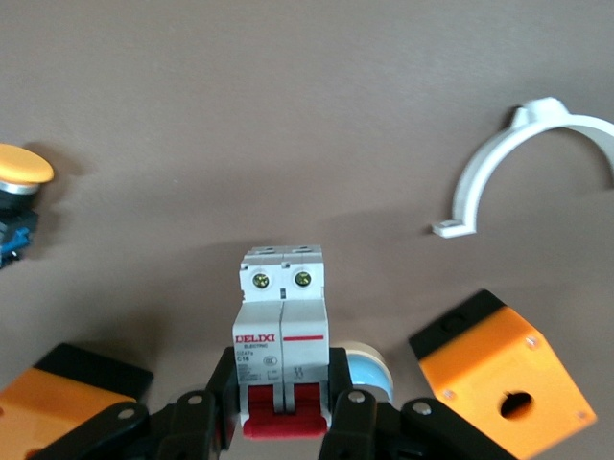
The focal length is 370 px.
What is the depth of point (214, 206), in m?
0.255
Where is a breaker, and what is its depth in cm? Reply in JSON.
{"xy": [284, 326], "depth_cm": 13.9}
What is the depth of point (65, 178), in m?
0.250
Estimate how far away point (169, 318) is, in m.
0.276
